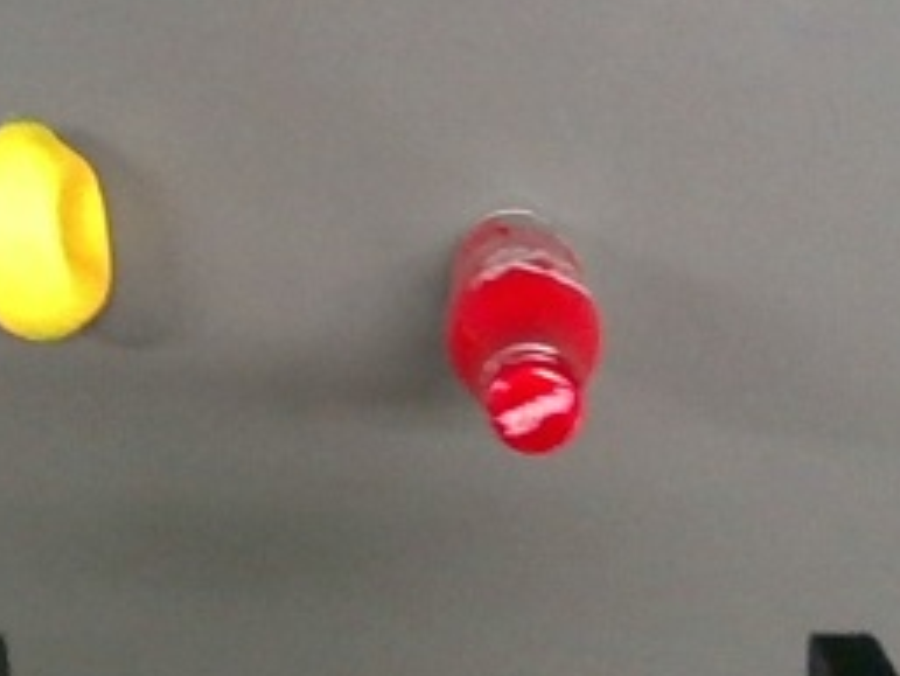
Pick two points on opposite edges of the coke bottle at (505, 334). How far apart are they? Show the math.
Physical span ≈ 4.9 cm
Opposite edges: (446, 334), (600, 334)
Span in the image = 600 - 446 = 154 px
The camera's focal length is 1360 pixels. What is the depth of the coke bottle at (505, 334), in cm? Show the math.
Distance from the camera = focal length × physical span / span in the image = 1360 × 4.9 / 154 = 43.3 cm
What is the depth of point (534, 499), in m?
0.57
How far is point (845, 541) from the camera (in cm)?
58.0
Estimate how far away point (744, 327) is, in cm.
56.4
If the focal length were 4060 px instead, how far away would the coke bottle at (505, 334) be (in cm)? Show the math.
Distance from the camera = focal length × physical span / span in the image = 4060 × 4.9 / 154 = 129.2 cm
